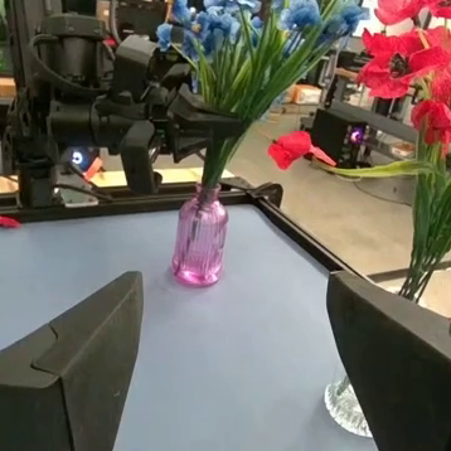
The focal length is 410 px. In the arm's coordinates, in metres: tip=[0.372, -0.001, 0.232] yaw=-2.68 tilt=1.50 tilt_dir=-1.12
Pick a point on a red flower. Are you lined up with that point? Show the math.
Red flower: pixel (431, 115)
Where the gripper would land if lowered straight down: below the picture
Gap right in the picture ~ 0.094 m
Gap up in the picture ~ 0.110 m
Picture right, in the arm's axes = (cos(yaw), sin(yaw)) = (cos(-2.68), sin(-2.68)) = (-0.895, -0.445)
Picture up, in the arm's axes = (-sin(yaw), cos(yaw)) = (0.445, -0.895)
Move = gap right * picture right + gap up * picture up = 0.094 * (-0.895, -0.445) + 0.110 * (0.445, -0.895) = (-0.035, -0.140) m
Goal = tip + move = (0.372, -0.001) + (-0.035, -0.140) = (0.337, -0.141) m
Length of the move = sqrt((-0.035)**2 + (-0.140)**2) = 0.144 m
Lined up (within 0.02 m)? 0.144 >= 0.02, so no
